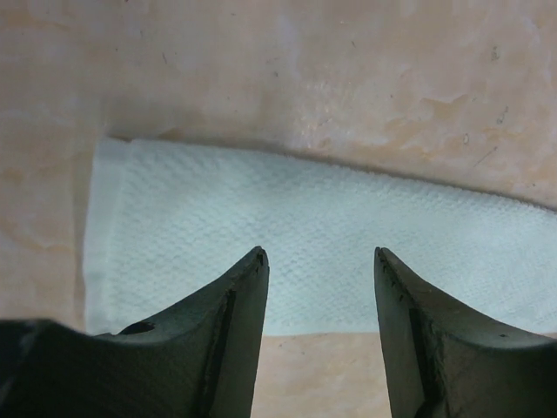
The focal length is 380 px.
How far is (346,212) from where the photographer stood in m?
0.210

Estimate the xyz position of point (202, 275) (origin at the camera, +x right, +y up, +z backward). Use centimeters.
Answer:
(-4.1, -3.6, -21.0)

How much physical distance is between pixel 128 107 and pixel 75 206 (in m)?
0.052

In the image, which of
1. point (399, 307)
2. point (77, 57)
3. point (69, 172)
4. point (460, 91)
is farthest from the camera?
point (460, 91)

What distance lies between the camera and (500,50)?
183 millimetres

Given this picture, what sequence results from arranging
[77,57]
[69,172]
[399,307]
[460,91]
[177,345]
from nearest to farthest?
[177,345] → [399,307] → [77,57] → [69,172] → [460,91]

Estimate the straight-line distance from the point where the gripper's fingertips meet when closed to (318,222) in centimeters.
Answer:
6.3

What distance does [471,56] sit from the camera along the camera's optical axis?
181 millimetres

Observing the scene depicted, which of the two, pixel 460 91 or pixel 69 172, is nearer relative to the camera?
pixel 69 172

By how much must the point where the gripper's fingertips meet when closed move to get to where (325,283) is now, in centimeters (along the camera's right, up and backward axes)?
(1.3, -2.7, -8.6)

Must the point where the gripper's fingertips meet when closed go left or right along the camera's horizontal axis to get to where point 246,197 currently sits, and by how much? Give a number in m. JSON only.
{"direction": "left", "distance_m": 0.032}

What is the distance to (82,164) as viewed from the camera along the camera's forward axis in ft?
0.548

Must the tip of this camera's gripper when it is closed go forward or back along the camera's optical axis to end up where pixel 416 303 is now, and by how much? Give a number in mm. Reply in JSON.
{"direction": "back", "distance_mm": 62}

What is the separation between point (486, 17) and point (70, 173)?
8.07 inches

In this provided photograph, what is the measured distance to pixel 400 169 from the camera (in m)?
0.207

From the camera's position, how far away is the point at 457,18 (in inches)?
6.71

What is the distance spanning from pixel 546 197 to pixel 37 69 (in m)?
0.301

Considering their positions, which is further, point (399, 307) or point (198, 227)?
point (198, 227)

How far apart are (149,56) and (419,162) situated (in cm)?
14.5

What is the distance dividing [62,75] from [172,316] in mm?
113

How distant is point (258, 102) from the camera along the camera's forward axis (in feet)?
0.559

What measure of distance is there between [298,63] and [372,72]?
3.7cm

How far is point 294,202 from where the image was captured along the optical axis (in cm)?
20.0

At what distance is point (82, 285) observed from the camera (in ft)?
0.644

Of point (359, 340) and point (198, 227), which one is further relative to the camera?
point (359, 340)

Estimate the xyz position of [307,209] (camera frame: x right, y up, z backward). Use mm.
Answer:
(16, 0, -204)

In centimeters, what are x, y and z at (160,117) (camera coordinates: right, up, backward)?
(-4.9, 3.8, -16.5)
